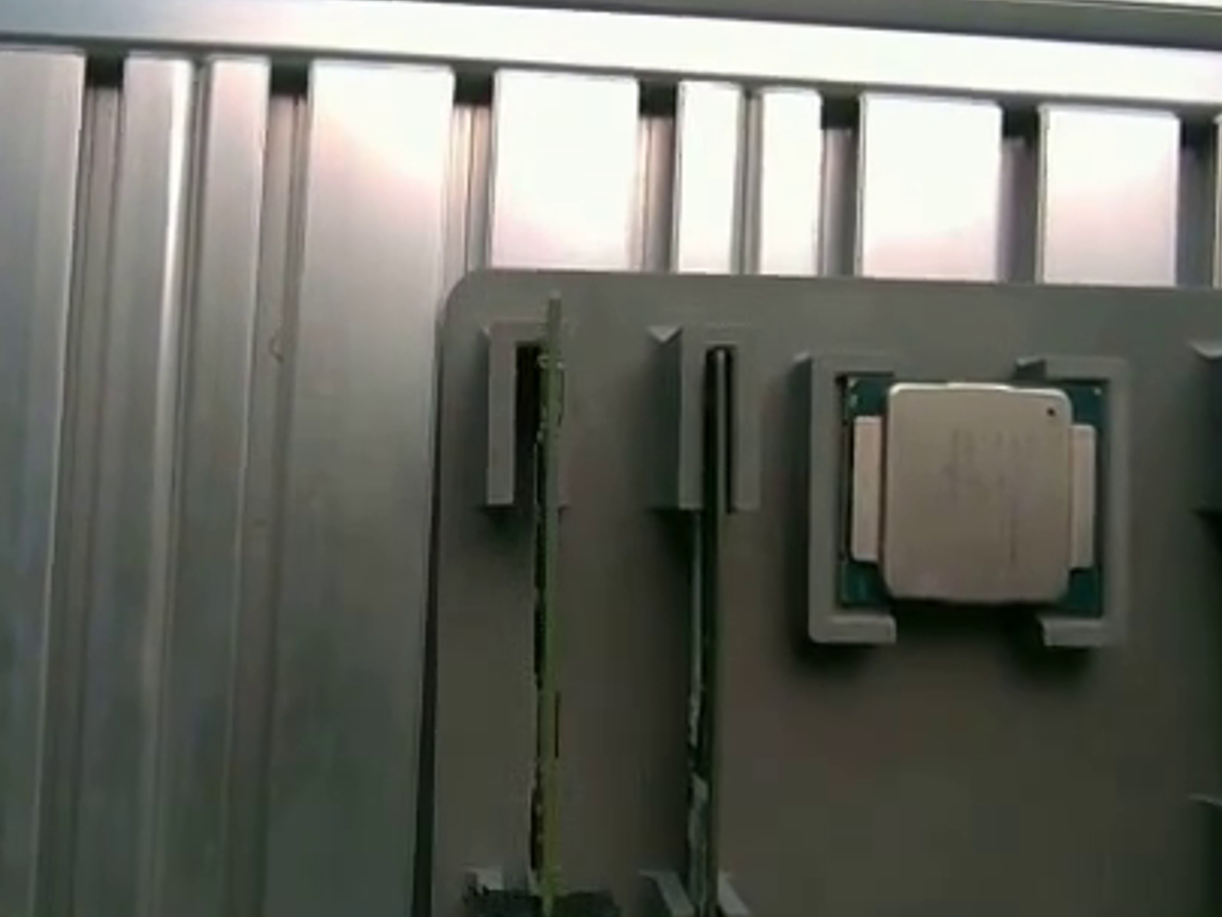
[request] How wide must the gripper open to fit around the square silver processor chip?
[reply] approx. 0.038 m
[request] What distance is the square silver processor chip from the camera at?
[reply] approx. 0.233 m
